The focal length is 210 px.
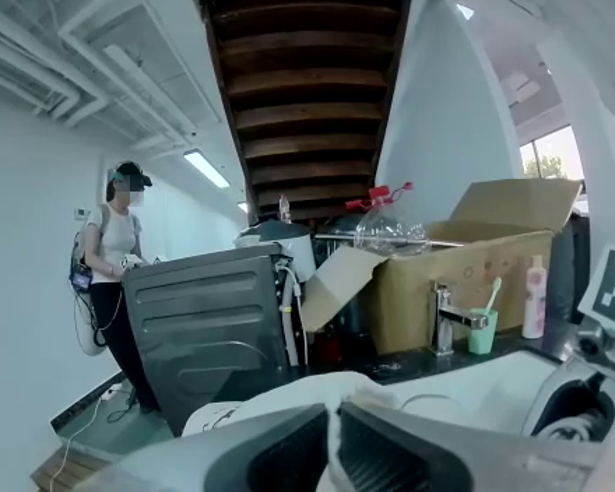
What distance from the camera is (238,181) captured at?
3.829 m

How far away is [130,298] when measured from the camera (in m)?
0.556

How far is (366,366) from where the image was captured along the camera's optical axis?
37.8 centimetres

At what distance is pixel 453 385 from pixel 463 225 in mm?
776

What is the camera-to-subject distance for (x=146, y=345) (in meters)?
0.540

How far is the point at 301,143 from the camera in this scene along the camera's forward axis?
181.6cm

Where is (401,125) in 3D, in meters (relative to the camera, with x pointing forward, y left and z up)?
(1.625, -0.755, 1.046)

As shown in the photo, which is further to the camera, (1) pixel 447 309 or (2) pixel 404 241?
(2) pixel 404 241

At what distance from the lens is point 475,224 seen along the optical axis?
744mm

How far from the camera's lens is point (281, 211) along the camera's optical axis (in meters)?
1.516

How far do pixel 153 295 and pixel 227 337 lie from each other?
0.874ft

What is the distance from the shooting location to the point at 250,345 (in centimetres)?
54.1

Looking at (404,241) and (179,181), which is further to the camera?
(179,181)

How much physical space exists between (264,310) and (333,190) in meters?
1.870

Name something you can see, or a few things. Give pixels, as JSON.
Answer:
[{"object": "person", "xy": [112, 263]}]

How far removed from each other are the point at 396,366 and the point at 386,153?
6.913 feet

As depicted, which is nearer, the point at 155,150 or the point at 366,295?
the point at 366,295

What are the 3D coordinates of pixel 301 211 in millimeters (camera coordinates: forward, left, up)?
(2381, 70, 381)
